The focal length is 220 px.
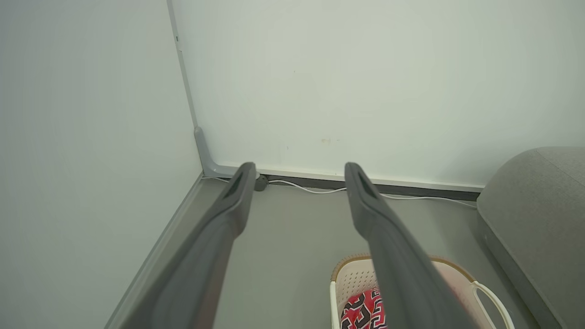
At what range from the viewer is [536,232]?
420 millimetres

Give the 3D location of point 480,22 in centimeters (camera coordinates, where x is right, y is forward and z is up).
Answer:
(42.4, 47.2, 30.8)

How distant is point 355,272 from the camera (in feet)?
1.437

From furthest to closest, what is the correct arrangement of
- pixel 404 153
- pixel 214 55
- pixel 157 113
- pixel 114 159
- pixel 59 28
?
pixel 404 153 → pixel 214 55 → pixel 157 113 → pixel 114 159 → pixel 59 28

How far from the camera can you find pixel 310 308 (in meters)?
0.470

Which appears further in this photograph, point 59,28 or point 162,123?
point 162,123

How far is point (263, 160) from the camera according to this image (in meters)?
0.733

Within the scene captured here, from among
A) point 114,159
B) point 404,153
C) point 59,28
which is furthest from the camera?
point 404,153

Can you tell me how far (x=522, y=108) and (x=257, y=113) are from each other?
2.399 feet

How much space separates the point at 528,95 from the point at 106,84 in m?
0.947

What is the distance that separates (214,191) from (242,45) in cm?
45.9

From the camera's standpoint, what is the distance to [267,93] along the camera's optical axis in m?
0.603

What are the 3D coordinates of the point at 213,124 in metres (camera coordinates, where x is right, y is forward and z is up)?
(-0.232, 0.665, 0.103)

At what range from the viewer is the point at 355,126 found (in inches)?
25.34

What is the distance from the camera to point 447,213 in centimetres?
69.6

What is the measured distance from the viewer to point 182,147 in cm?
58.9

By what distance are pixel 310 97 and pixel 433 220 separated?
529 millimetres

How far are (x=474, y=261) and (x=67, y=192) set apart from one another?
86.5cm

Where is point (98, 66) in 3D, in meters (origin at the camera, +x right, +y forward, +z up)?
(-0.293, 0.324, 0.141)

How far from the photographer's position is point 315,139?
677mm

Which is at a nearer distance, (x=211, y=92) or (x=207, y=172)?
(x=211, y=92)

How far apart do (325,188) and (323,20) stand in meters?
0.493

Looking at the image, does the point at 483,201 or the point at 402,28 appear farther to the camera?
the point at 483,201
